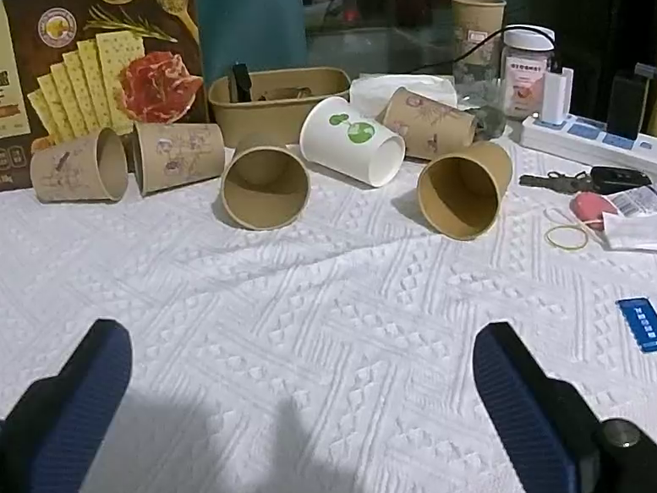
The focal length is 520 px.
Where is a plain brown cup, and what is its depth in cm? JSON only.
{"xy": [266, 186], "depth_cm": 45.5}
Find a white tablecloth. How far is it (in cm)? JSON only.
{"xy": [292, 321], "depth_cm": 33.8}
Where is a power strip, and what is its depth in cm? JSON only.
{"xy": [600, 135], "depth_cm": 49.3}
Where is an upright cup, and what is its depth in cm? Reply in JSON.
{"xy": [478, 30], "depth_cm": 61.2}
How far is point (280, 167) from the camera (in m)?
0.438
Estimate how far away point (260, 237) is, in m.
0.426
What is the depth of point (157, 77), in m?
0.511
